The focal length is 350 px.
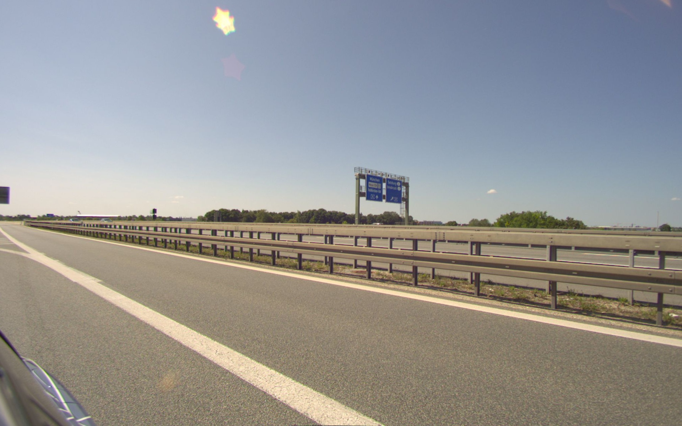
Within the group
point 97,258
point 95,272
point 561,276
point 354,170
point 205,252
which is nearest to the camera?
point 561,276

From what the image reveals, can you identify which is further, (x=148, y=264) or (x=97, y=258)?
(x=97, y=258)

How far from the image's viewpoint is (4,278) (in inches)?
349

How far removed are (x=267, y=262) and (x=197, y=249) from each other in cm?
686

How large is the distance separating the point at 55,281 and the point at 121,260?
4345mm

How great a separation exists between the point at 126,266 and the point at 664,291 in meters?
12.6

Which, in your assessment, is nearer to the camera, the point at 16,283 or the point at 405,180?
the point at 16,283

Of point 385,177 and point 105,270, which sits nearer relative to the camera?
point 105,270

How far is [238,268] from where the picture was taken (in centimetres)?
1040

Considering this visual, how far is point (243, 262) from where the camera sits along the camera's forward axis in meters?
12.7

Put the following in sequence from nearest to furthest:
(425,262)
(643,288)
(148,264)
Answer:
(643,288) < (425,262) < (148,264)

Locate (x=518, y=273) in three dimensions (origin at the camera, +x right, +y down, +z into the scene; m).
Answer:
(3.11, 1.02, 6.02)

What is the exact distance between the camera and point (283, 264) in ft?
40.3

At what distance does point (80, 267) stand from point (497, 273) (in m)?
11.4

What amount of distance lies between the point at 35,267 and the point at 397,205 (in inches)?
2271

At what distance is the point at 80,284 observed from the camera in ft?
26.0

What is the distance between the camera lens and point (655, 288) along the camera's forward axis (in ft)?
15.8

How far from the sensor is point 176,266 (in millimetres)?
10950

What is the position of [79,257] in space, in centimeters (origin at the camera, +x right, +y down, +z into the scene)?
(-977, 171, 1351)

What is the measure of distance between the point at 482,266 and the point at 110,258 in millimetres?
13151

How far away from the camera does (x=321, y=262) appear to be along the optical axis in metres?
12.1

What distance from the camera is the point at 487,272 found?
636 cm

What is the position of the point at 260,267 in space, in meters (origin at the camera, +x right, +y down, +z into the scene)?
(-2.21, 1.60, 10.44)
